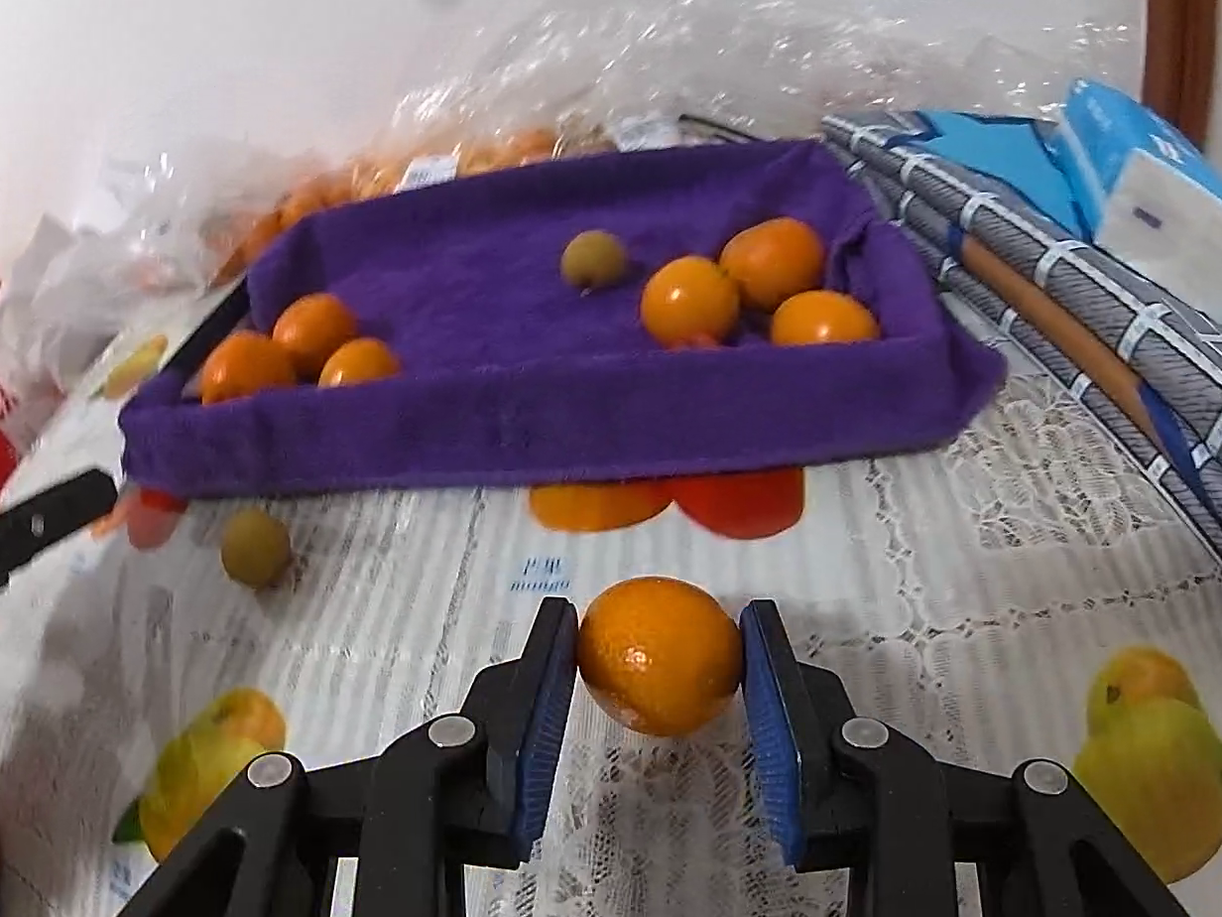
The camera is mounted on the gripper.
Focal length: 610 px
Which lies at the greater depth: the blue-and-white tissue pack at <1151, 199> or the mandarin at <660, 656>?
blue-and-white tissue pack
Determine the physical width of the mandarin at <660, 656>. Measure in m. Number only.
0.029
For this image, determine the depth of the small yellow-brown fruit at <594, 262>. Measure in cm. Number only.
25.0
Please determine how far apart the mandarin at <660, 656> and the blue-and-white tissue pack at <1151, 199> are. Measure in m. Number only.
0.269
